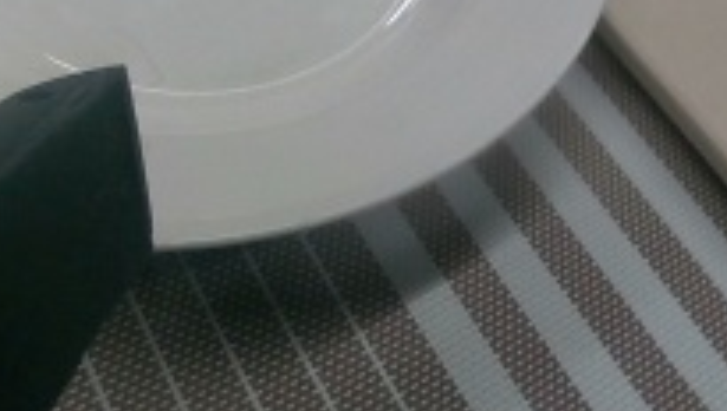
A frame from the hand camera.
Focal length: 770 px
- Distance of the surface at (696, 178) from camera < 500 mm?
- yes
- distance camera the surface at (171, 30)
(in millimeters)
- 204 mm
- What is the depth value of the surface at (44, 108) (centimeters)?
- 8.0 cm
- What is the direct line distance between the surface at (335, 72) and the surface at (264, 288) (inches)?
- 2.3 in
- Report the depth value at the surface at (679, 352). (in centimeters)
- 17.1 cm
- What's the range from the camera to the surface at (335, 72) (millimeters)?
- 198 mm
